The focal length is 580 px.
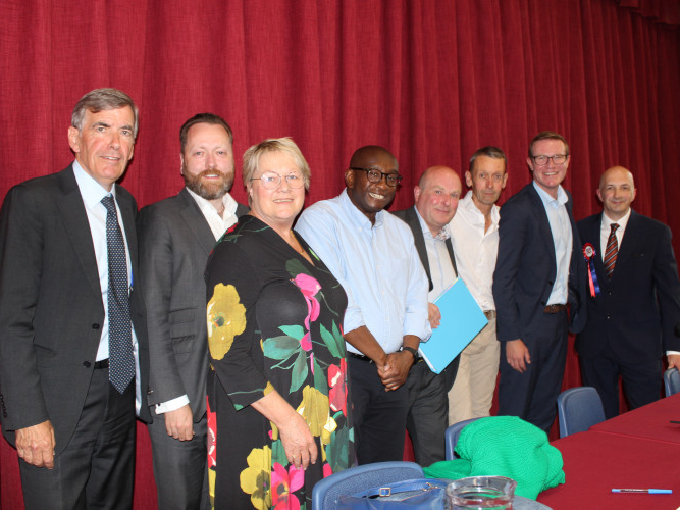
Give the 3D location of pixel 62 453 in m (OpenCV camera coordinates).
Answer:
(-0.91, 0.65, 1.91)

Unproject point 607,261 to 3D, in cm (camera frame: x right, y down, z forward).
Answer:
(183, 5, 400)

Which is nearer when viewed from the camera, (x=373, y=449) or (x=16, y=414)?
(x=16, y=414)

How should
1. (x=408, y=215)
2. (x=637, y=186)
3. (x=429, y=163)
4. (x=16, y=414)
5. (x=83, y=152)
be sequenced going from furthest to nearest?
(x=637, y=186)
(x=429, y=163)
(x=408, y=215)
(x=83, y=152)
(x=16, y=414)

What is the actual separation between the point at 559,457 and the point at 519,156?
343cm

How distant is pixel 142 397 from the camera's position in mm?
2170

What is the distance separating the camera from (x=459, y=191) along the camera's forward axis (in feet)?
10.5

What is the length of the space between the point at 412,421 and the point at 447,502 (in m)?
1.79

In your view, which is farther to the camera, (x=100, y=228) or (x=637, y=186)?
(x=637, y=186)

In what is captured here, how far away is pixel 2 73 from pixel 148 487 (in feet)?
6.18

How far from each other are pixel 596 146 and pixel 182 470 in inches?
194

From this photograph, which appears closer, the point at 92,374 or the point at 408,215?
the point at 92,374

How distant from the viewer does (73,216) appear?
6.51 feet

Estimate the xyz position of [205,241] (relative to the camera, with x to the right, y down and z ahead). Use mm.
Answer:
(-529, -54, 2287)

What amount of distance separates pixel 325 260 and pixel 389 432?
2.82 feet

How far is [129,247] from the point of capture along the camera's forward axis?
2.19 metres

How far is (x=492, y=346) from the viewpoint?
3501 millimetres

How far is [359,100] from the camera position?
3.57 m

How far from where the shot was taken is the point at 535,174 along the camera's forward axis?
378cm

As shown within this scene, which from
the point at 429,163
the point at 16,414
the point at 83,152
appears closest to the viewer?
the point at 16,414

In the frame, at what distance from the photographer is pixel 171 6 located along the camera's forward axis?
2.77m

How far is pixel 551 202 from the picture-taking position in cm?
372

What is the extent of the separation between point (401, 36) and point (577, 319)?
2.20m
